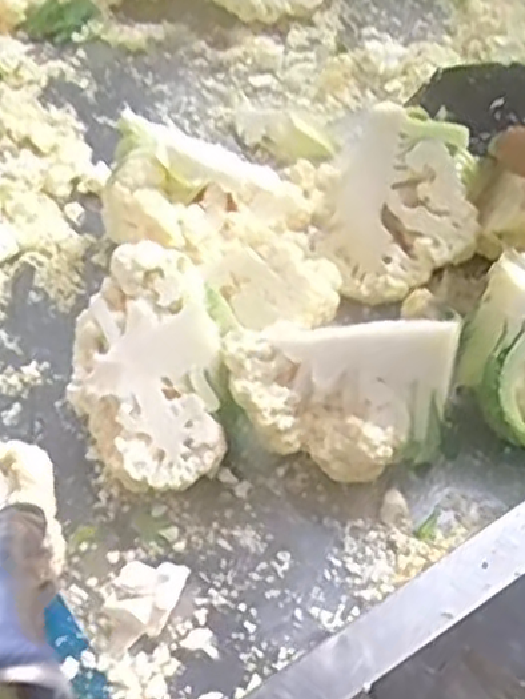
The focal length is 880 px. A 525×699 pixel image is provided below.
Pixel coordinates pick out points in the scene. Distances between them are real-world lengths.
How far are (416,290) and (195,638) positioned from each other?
267 millimetres

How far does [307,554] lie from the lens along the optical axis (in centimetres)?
51.5

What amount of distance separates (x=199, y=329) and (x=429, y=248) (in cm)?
17.2

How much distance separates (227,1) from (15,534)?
591 millimetres

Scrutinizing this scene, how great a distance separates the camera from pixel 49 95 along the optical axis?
2.700ft

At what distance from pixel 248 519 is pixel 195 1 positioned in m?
0.57

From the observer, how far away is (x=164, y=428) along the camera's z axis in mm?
517

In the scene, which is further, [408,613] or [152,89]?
[152,89]

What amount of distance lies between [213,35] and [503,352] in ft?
1.62

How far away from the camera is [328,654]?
423mm

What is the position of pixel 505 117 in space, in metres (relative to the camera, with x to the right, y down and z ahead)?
(0.167, -0.157, 0.617)

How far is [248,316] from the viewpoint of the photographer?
1.898 ft

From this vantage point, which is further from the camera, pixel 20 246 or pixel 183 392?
pixel 20 246

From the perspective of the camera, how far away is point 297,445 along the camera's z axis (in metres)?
0.52

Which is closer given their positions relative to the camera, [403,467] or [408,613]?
[408,613]

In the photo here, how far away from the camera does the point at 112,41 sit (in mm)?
870

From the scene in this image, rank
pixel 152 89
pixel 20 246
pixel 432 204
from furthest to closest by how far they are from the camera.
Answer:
1. pixel 152 89
2. pixel 20 246
3. pixel 432 204

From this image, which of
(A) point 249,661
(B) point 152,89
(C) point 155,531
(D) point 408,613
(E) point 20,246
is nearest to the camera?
(D) point 408,613

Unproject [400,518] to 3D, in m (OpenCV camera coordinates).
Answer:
(0.083, 0.101, 0.520)

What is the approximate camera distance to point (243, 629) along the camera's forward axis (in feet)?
1.61

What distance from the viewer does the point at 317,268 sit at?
1.933 feet

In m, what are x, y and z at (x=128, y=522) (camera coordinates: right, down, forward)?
(-0.083, 0.107, 0.544)

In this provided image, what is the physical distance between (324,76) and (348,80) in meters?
0.02
